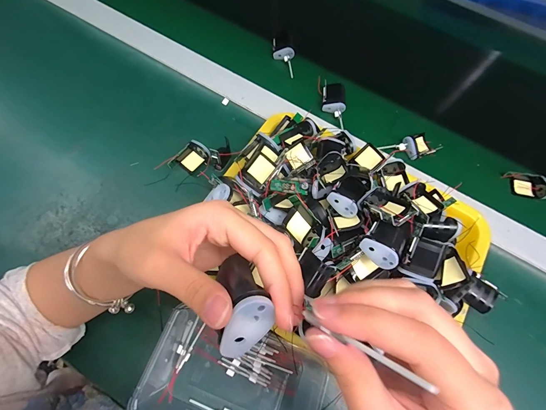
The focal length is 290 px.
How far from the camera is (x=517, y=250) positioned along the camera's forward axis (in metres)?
0.39

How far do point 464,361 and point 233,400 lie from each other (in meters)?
0.28

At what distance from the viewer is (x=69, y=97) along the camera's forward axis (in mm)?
448

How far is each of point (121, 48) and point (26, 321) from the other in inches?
16.72

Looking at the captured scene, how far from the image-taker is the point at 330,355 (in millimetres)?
124

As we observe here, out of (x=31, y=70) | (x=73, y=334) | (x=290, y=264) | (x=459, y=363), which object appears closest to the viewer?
(x=459, y=363)

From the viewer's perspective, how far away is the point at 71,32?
1.557ft

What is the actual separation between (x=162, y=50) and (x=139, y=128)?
163 millimetres

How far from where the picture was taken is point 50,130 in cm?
42.5

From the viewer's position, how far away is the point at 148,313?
34.4cm

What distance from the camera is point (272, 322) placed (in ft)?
0.46

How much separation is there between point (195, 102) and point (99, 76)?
0.17 meters

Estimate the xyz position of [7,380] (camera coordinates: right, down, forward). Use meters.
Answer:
(-0.207, 0.137, 0.224)

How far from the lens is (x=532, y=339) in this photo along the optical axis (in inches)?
13.54

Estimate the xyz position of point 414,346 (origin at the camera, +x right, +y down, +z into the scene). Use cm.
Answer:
(5.2, 5.1, 10.5)

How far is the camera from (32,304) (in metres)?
0.25

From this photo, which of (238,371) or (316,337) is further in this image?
(238,371)

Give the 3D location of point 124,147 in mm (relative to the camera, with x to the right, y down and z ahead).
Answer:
(-217, -84, 421)

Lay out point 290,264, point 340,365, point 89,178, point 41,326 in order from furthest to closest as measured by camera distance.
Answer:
point 89,178 > point 41,326 > point 290,264 > point 340,365

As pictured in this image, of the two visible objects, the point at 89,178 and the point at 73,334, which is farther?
the point at 89,178

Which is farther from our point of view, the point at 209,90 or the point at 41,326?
the point at 209,90

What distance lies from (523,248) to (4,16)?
0.88 metres

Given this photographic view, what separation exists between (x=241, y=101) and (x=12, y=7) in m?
0.43
